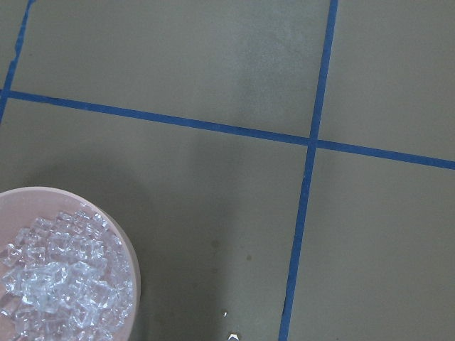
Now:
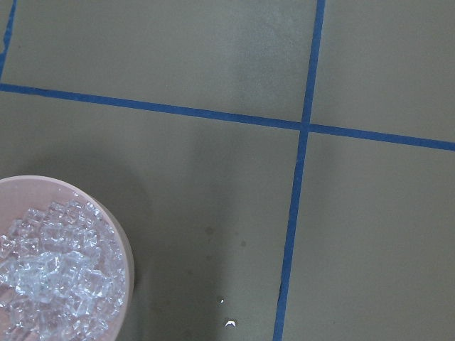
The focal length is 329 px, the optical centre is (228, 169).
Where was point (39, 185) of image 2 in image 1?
[49, 196]
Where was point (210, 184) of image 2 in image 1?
[217, 197]
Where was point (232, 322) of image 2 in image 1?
[235, 336]
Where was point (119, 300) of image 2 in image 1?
[124, 311]
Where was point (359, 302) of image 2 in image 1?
[363, 320]
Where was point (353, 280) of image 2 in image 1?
[358, 297]
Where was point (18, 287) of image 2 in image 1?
[24, 297]
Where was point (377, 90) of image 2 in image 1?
[385, 108]
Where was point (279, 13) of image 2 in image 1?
[289, 28]
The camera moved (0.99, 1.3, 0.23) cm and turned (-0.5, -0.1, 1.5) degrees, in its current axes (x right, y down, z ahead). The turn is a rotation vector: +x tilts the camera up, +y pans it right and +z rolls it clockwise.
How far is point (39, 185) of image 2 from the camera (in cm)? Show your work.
Match in image 1: (49, 196)
Lens distortion: small
With the camera's turn undone = (49, 196) rotated by (0.5, 0.1, -1.5) degrees = (51, 198)
Parallax in y = 198 - 185 = 13 px
Pixels from centre = 198 - 169 = 29 px
Depth = (focal length × move down - pixels from centre × move ahead) / parallax = (329 × 1.3 - 29 × 0.23) / 13 = (427.7 - 6.67) / 13 = 421.03 / 13 = 32.4 cm
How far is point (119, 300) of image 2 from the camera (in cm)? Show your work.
Match in image 1: (124, 311)
Lens distortion: small
With the camera's turn undone = (124, 311) rotated by (0.5, 0.1, -1.5) degrees = (129, 310)
Parallax in x = 129 - 119 = 10 px
Pixels from centre = 129 - 228 = -99 px
Depth = (focal length × move right - pixels from centre × move ahead) / parallax = (329 × 0.99 - (-99) × 0.23) / 10 = (325.71 - (-22.77)) / 10 = 348.48 / 10 = 34.8 cm
